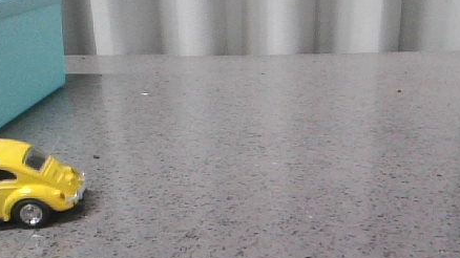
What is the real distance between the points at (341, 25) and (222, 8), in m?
0.173
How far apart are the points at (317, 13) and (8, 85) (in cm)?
49.1
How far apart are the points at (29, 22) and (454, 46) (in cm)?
54.3
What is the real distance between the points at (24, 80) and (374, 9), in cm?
45.6
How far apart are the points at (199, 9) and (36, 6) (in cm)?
26.1
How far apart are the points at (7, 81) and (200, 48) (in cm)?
32.6
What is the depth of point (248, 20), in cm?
78.4
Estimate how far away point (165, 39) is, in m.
0.801
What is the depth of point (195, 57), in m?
0.720
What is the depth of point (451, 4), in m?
0.714
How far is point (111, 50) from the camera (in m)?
0.725
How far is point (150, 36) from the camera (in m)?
0.780
